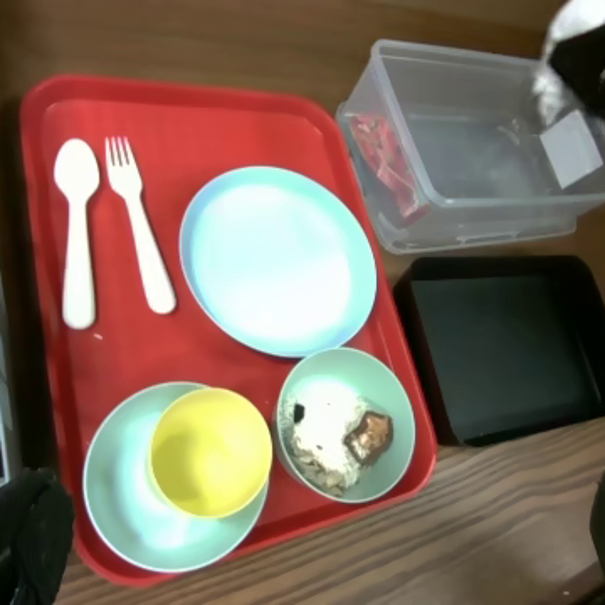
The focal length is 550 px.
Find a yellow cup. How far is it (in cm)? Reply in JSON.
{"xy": [209, 456], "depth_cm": 34.0}
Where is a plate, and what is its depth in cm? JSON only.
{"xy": [276, 251], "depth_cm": 50.1}
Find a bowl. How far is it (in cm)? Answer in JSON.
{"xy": [340, 372], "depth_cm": 47.0}
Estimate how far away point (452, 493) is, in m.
0.49
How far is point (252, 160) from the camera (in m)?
0.53
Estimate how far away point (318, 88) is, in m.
0.61
